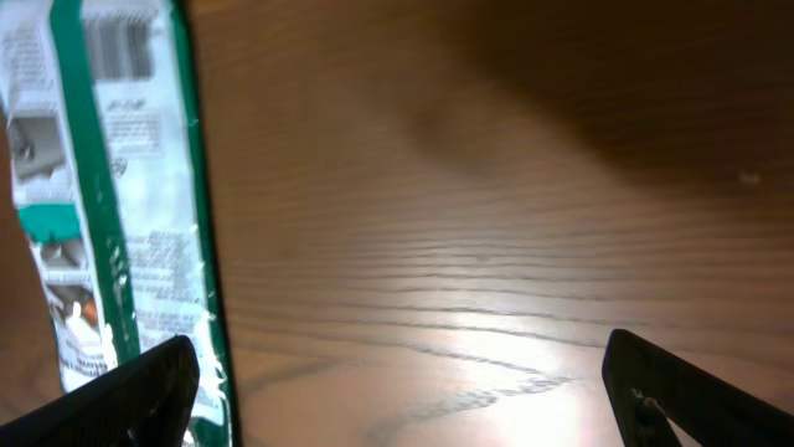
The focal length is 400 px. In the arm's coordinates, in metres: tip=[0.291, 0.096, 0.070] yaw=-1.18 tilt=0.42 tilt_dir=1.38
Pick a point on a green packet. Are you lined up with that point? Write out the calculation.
Green packet: pixel (97, 93)
Where the gripper would land: (463, 267)
Error right in the picture ≈ -0.189 m
Error up in the picture ≈ 0.077 m
Picture right, in the arm's axes = (cos(yaw), sin(yaw)) = (cos(-1.18), sin(-1.18)) = (0.381, -0.925)
Picture up, in the arm's axes = (-sin(yaw), cos(yaw)) = (0.925, 0.381)
Move = error right × picture right + error up × picture up = -0.189 × (0.381, -0.925) + 0.077 × (0.925, 0.381) = (-0.001, 0.204) m
New position = tip + move = (0.291, 0.096) + (-0.001, 0.204) = (0.290, 0.300) m
Distance to move = √((-0.001)² + 0.204²) = 0.204 m
Lined up (within 0.02 m)? 0.204 ≥ 0.02, so no
